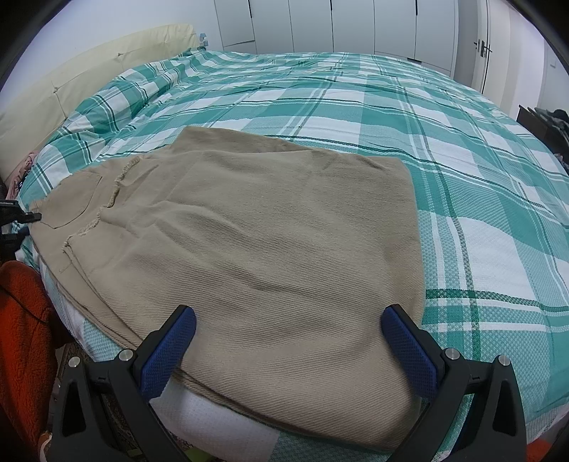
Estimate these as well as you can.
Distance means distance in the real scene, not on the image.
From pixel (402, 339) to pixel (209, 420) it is 0.10 metres.
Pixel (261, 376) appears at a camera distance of 0.09 metres.
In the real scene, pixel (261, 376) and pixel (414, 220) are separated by 0.13 metres, point to point.
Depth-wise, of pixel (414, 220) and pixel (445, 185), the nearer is pixel (414, 220).
